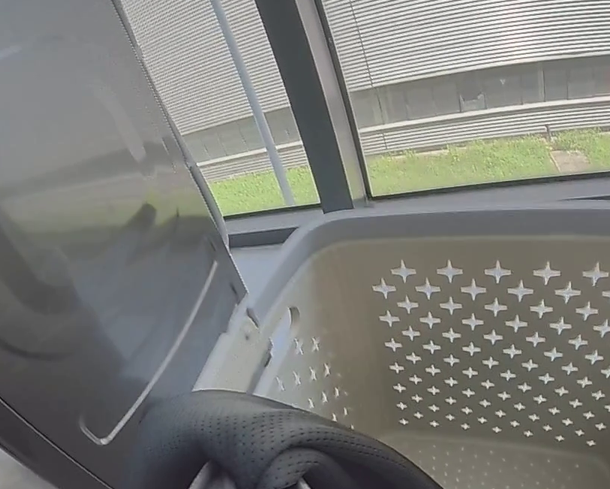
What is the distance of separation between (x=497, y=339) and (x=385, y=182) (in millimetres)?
600

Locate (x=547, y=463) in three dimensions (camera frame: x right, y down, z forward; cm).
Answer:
(31.7, 27.0, 42.0)

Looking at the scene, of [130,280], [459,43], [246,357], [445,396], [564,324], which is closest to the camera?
[246,357]

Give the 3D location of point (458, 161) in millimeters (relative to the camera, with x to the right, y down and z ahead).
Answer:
(342, -183, 841)

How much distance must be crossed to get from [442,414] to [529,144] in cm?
61.4

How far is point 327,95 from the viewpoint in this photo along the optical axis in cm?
68.0

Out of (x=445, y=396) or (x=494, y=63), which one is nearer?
(x=445, y=396)

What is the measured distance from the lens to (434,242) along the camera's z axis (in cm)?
31.9

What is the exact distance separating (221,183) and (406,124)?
488mm

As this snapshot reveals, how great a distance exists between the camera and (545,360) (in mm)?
358

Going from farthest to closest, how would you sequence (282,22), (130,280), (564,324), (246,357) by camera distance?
1. (282,22)
2. (130,280)
3. (564,324)
4. (246,357)

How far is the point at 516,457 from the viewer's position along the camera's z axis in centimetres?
44.0

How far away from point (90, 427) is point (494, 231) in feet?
1.292

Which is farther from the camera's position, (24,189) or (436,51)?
(436,51)

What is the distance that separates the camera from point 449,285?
1.117ft

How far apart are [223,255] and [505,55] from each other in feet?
2.140

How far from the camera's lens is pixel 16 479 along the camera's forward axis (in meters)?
0.559

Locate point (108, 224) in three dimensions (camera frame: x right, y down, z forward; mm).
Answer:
(-193, -21, 353)

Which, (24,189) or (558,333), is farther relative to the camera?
(558,333)

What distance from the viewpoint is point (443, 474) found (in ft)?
1.497

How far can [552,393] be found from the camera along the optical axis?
38.2cm

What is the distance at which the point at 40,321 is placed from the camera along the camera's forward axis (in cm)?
27.2
